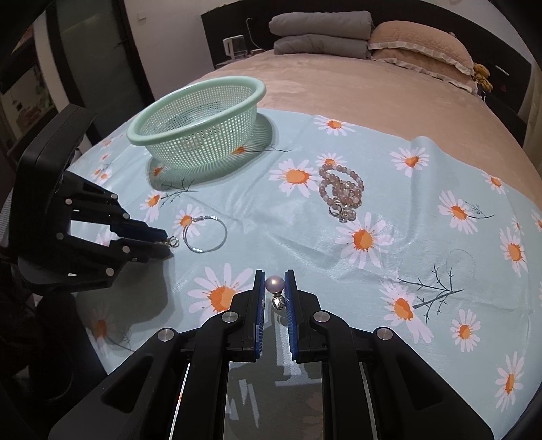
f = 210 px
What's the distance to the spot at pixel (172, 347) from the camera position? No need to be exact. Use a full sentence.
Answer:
Measured from the camera, the spot at pixel (172, 347) is 6cm away.
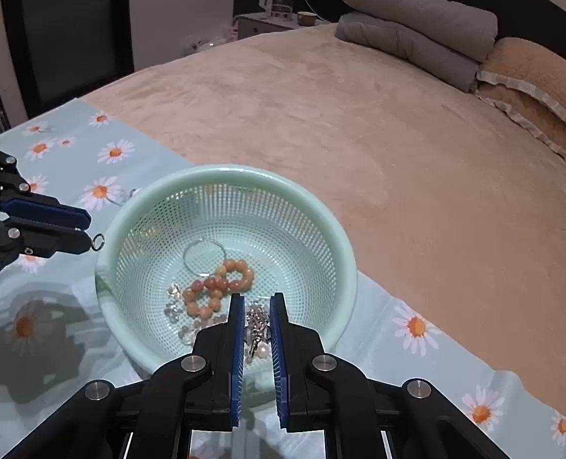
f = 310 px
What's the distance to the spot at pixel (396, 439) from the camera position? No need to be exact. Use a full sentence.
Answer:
Measured from the camera, the spot at pixel (396, 439) is 6cm away.
